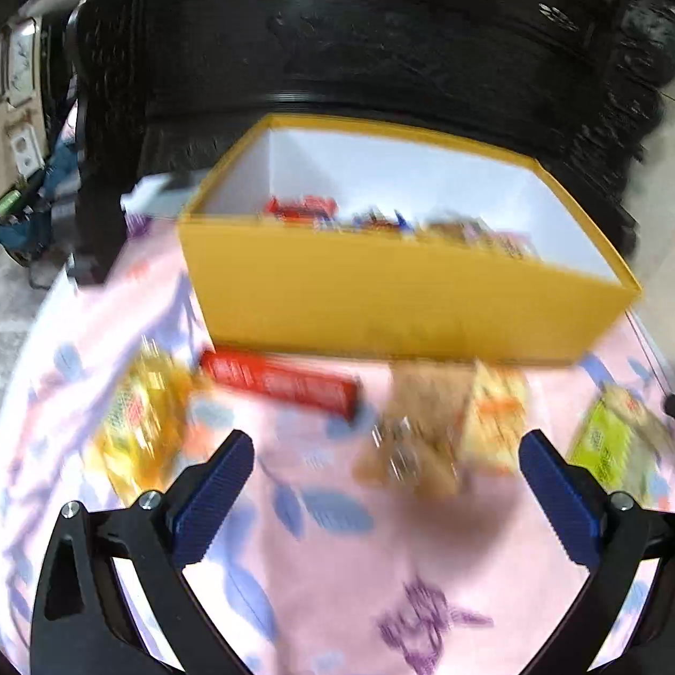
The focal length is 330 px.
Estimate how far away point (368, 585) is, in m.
0.154
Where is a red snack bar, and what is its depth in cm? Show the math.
Pixel: (241, 371)
Edge pixels: (274, 398), (284, 363)
Span in the image = √((284 - 274)² + (398 - 363)²) = 36 px
True span ≈ 2.5 cm
Depth = focal length · true span / span in the image = 330 · 2.5 / 36 = 22.9 cm
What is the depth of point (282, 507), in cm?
17.5
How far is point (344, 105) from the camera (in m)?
0.331
